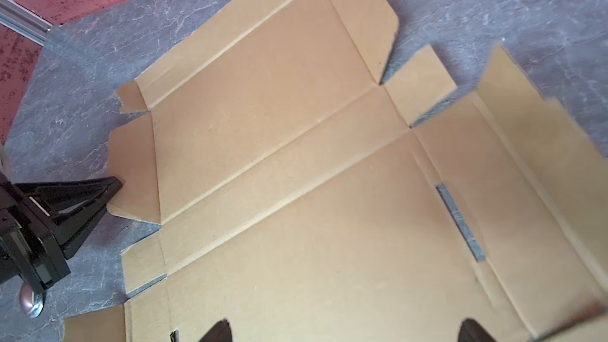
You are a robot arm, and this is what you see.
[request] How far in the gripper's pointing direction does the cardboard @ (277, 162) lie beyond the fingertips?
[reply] 7.9 in
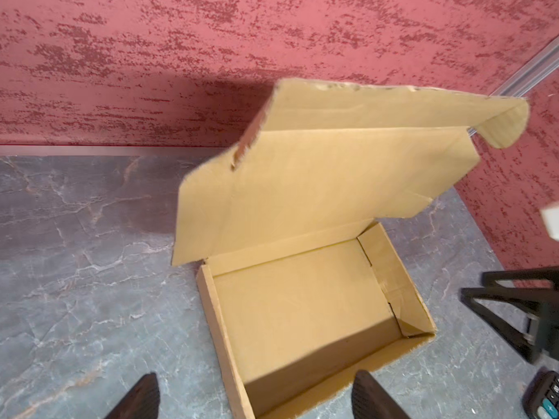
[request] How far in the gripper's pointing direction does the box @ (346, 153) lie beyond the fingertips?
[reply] 6.9 in
